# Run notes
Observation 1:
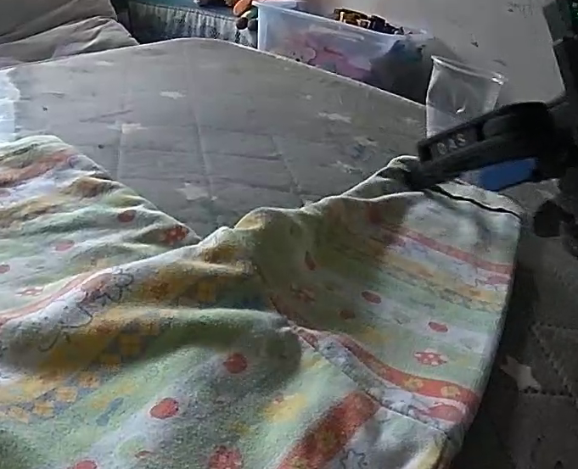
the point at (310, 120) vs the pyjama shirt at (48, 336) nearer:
pyjama shirt at (48, 336)
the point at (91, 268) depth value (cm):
27.3
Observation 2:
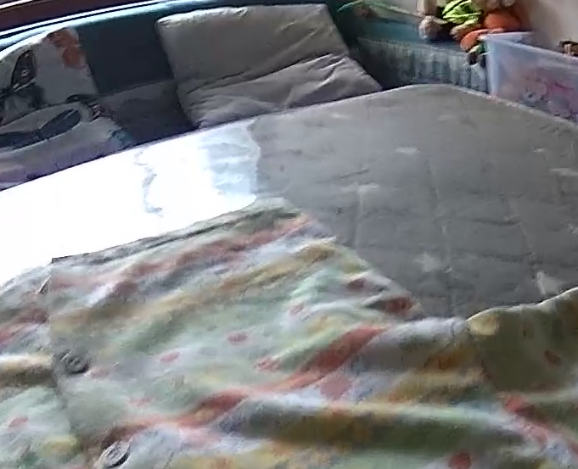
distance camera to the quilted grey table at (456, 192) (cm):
46.5
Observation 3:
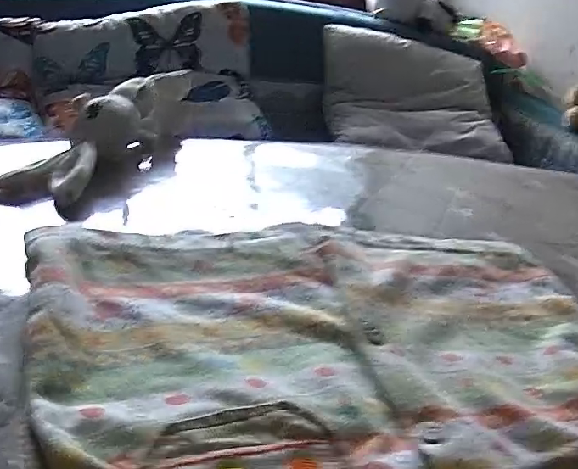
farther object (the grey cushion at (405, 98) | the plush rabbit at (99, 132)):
grey cushion
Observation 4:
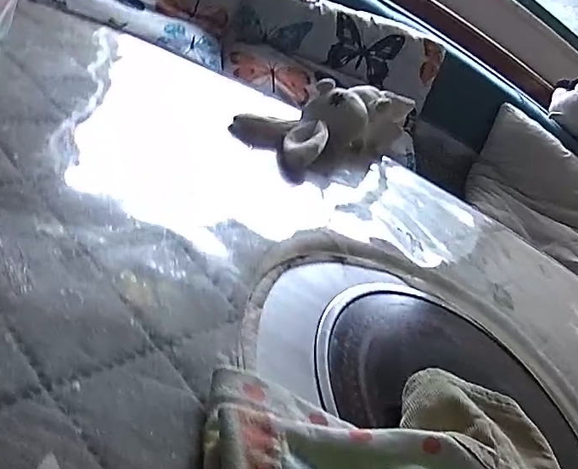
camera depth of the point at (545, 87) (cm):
226.4
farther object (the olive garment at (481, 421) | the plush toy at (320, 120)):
plush toy
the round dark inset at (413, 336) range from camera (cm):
36.3
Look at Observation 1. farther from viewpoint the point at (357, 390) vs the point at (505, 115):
point at (505, 115)
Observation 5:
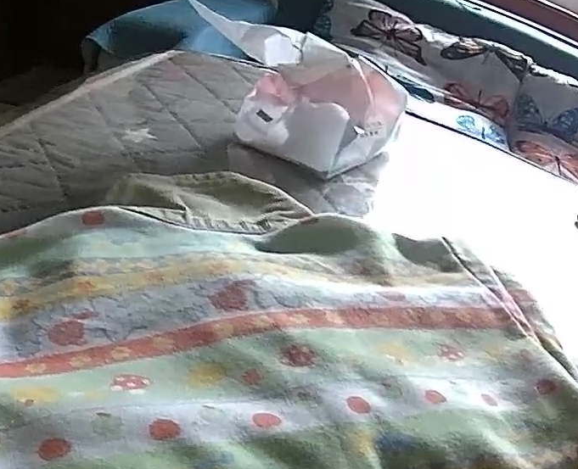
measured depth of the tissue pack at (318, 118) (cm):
42.7
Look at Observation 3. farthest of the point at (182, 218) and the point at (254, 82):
point at (254, 82)
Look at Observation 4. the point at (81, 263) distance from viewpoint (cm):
25.2
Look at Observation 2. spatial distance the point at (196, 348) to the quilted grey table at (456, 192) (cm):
25.7
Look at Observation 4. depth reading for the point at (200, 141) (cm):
40.9
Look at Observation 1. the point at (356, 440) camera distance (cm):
20.1
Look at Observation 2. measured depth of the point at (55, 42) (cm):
163.8
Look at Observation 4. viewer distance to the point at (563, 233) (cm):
189.4
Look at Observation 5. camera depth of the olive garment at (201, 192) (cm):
35.5
